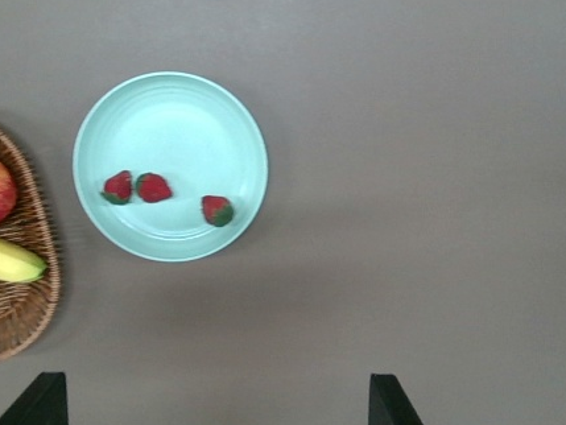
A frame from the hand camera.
- 3D dist the point at 356,403 to the point at 330,56 (centimetres): 41
- the point at 330,56 depth from viewpoint (centimetres): 54
- the point at 430,223 depth (centimetres): 59
- sensor-to-point at 356,403 distance (centimetres): 63
- measured depth of the point at 162,309 (centimetres): 58
- measured depth of the point at 253,9 (centimetres): 52
- the point at 272,66 depth value (centimetres): 53
- the point at 379,164 distance from viewpoint (centimetres): 57
